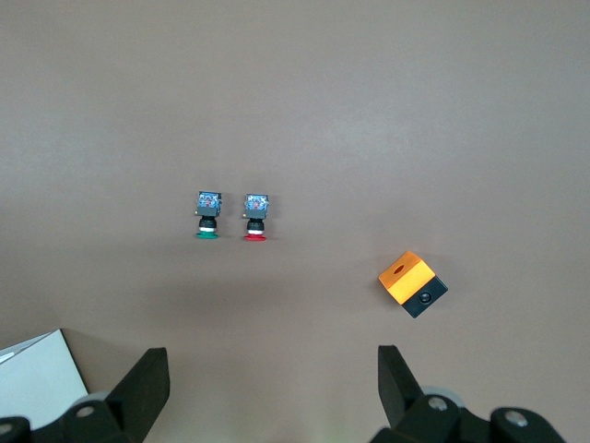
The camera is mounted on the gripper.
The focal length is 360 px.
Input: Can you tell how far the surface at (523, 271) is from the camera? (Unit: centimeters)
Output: It's 62 centimeters away.
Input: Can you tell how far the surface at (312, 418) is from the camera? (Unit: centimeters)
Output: It's 67 centimeters away.
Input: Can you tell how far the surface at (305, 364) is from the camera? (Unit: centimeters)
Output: It's 65 centimeters away.
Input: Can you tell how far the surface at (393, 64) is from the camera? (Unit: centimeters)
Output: It's 58 centimeters away.
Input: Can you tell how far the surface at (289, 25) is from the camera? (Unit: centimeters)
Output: It's 57 centimeters away.
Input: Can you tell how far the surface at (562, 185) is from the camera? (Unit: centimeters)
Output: It's 59 centimeters away.
